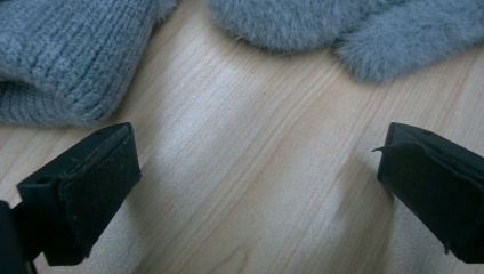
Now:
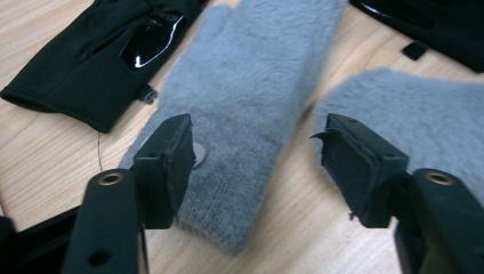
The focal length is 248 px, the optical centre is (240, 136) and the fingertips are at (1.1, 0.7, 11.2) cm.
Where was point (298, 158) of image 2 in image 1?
[194, 26]
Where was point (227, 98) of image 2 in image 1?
out of view
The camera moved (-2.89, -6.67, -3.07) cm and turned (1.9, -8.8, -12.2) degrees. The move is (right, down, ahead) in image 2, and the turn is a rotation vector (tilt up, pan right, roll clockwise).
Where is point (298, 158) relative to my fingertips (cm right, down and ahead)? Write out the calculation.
In image 1: (194, 26)
Lens distortion: small
With the camera's turn undone = (194, 26) rotated by (-1.9, 8.8, 12.2) degrees = (255, 34)
Disparity in y = 34 - 158 = -124 px
Pixels from centre = 34 - 136 = -102 px
Depth = (focal length * move down - pixels from centre * move ahead) / disparity = (248 * (-6.67) - (-102) * (-3.07)) / (-124) = (-1654.16 - 313.14) / (-124) = -1967.3 / (-124) = 15.9 cm
Right of the camera = (x - centre x) * depth / focal length = (298 - 240) * 15.9 / 248 = 3.7 cm
Down from the camera = (y - centre y) * depth / focal length = (158 - 136) * 15.9 / 248 = 1.4 cm
Offset = (right, down, depth) - fingertips = (3.7, 1.4, 15.9) - (1.1, 0.7, 11.2) = (2.6, 0.7, 4.7) cm
Between the fingers? no
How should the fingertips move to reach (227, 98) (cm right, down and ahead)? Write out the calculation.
In image 1: out of view, so can't triangulate
Depth: about 13.4 cm
Right of the camera = (x - centre x) * depth / focal length = (227 - 240) * 13.4 / 248 = -0.7 cm
Down from the camera = (y - centre y) * depth / focal length = (98 - 136) * 13.4 / 248 = -2.1 cm
Offset = (right, down, depth) - fingertips = (-0.7, -2.1, 13.4) - (1.1, 0.7, 11.2) = (-1.8, -2.8, 2.2) cm
Between the fingers? no
